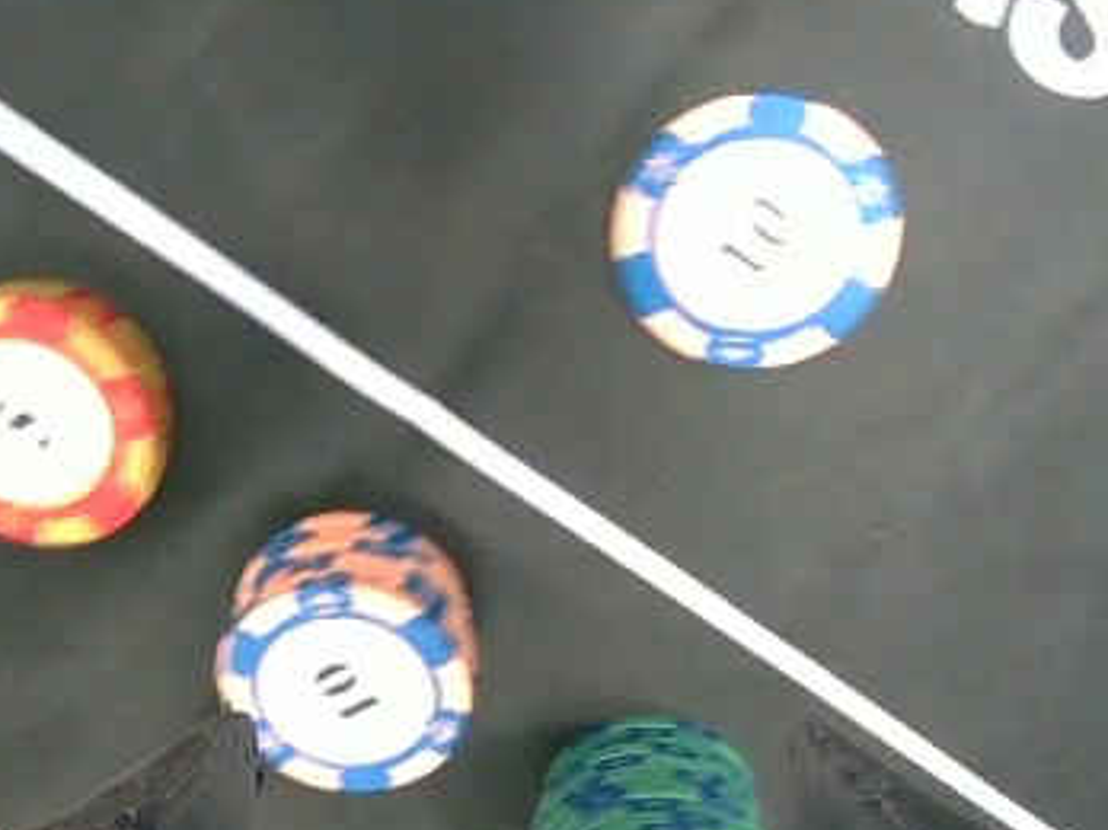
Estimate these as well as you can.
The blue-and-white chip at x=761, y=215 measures 0.04m across.
